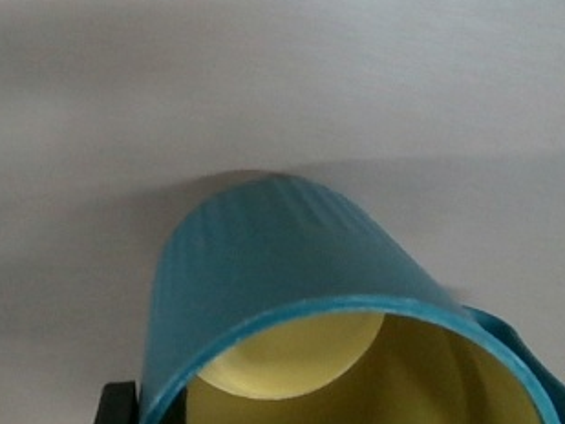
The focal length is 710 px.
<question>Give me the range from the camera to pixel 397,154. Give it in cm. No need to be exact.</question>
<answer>23 centimeters</answer>
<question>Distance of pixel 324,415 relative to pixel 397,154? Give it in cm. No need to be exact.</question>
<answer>8 centimeters</answer>
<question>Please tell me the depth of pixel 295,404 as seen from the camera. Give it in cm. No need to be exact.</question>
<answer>23 centimeters</answer>
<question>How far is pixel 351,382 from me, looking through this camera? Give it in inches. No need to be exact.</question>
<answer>9 inches</answer>
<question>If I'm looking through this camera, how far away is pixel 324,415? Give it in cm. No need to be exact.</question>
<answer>22 centimeters</answer>
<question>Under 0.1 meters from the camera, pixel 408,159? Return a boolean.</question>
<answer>False</answer>
